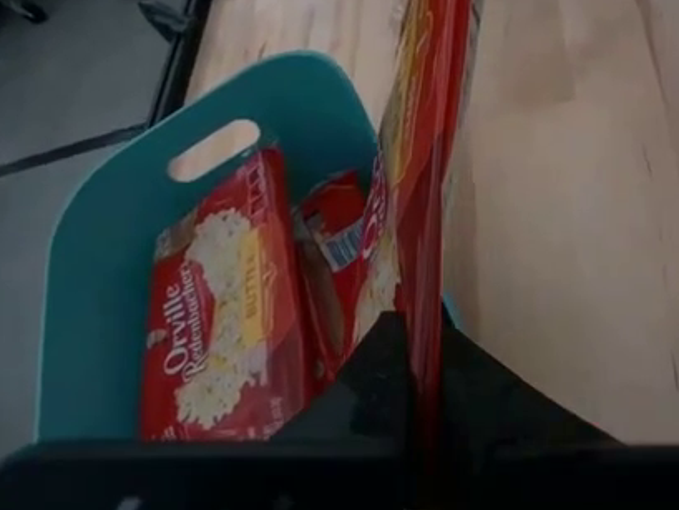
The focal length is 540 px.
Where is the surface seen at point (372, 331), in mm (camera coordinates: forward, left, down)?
(95, -6, 14)

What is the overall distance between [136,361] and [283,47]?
312 millimetres

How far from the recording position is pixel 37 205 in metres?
2.207

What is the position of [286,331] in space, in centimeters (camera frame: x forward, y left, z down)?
(23.6, 2.3, 3.3)

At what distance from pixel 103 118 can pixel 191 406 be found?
2.321 metres

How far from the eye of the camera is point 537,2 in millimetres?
372

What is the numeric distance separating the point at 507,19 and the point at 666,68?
120mm

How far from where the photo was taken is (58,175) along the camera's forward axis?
223.9 centimetres

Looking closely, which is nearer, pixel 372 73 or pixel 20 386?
pixel 372 73

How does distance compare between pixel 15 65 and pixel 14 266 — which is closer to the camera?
pixel 14 266

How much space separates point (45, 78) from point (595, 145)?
2.987 metres

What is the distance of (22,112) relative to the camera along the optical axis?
265.8cm

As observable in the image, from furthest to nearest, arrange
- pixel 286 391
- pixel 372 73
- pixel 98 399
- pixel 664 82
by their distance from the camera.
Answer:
pixel 372 73 → pixel 664 82 → pixel 98 399 → pixel 286 391

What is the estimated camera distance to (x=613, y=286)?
268mm

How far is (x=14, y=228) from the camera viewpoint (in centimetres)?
220.7

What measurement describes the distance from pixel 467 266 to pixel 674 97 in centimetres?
15.3

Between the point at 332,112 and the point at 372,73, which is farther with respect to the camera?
the point at 372,73

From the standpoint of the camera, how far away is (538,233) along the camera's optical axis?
29.9 centimetres

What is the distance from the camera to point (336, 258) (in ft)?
0.987

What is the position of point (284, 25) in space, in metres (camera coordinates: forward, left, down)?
(0.499, 0.050, -0.213)

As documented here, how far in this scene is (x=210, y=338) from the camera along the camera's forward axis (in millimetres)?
264

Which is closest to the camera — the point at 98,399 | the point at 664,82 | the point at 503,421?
the point at 503,421

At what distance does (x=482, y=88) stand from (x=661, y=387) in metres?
0.219
